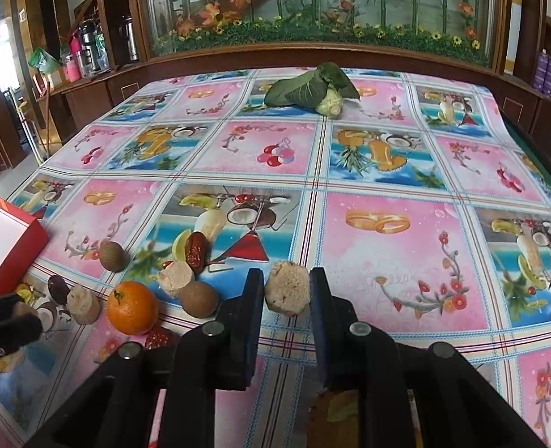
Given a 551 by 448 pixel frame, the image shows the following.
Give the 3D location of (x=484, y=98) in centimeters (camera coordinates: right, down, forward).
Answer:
(38.2, -22.3, 35.5)

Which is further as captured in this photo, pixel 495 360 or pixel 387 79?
pixel 387 79

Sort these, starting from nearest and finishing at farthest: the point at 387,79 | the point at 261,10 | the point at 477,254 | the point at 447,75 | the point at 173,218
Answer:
the point at 477,254 → the point at 173,218 → the point at 387,79 → the point at 447,75 → the point at 261,10

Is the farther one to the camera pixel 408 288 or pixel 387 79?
pixel 387 79

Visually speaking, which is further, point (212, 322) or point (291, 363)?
point (291, 363)

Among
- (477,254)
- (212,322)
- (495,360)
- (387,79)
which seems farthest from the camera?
(387,79)

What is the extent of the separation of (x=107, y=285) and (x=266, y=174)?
17.7cm

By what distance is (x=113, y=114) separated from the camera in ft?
1.47

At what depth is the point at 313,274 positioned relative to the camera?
113 millimetres

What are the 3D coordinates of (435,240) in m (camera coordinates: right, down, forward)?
(0.126, 0.014, 0.191)

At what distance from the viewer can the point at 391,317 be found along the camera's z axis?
152 millimetres

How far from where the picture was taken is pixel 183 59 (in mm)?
1113

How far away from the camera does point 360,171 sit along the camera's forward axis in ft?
0.85

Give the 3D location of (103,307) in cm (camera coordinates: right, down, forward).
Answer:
(-12.6, 6.3, 16.7)

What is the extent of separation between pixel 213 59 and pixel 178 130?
977 mm

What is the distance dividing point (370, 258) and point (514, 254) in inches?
5.40

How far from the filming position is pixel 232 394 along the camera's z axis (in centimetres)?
12.7

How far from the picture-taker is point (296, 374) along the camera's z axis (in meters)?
0.13

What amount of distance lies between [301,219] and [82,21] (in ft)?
7.16

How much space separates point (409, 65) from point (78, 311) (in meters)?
1.28

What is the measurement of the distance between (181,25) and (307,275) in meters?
1.46

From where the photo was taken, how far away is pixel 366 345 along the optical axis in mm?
71

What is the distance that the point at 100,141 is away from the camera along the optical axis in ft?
1.22
